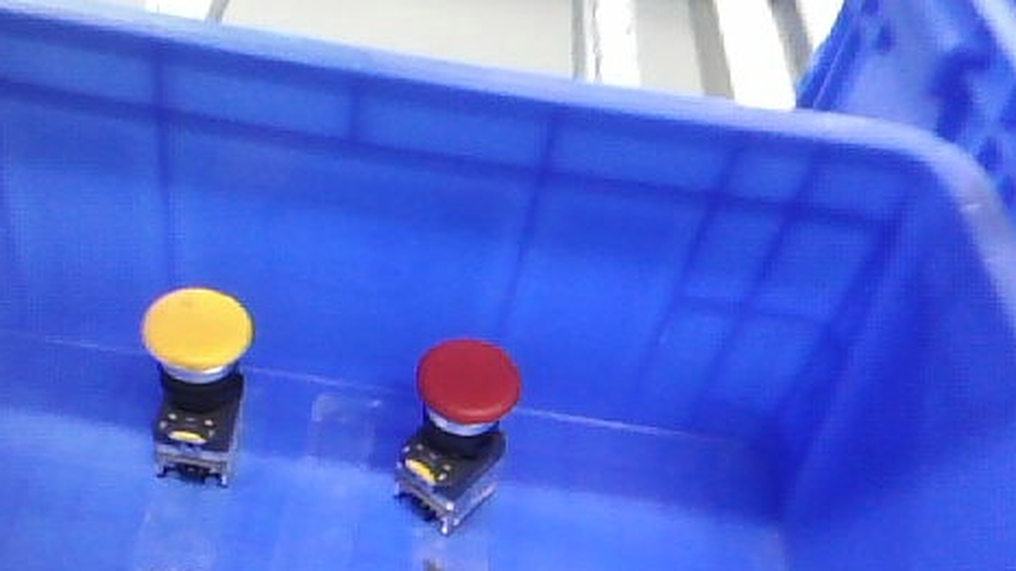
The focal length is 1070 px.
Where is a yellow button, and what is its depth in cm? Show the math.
Position in the image: (197, 334)
Edges: (142, 335), (254, 335)
Apparent span = 254 - 142 = 112 px
Physical span ≈ 3.9 cm
Distance from the camera = focal length × physical span / apparent span = 1070 × 3.9 / 112 = 37.3 cm
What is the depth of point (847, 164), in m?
0.379
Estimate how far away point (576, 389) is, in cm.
46.9
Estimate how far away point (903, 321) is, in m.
0.380
